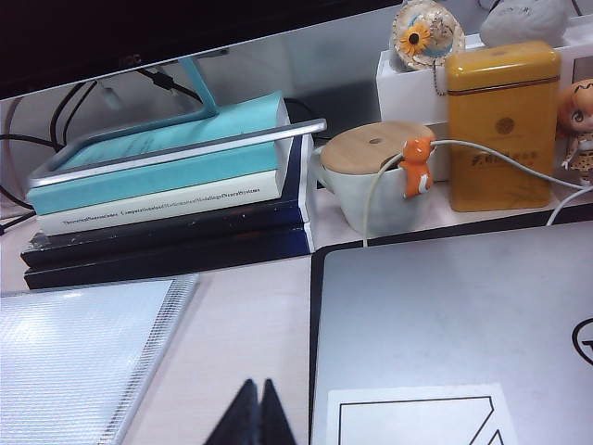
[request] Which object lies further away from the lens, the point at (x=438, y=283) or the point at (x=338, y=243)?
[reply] the point at (x=338, y=243)
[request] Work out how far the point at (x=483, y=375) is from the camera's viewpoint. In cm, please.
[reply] about 22.1 cm
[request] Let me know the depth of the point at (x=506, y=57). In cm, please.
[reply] about 33.4 cm
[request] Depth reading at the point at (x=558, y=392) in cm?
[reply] about 20.4 cm
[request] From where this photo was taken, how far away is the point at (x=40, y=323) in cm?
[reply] about 38.7 cm
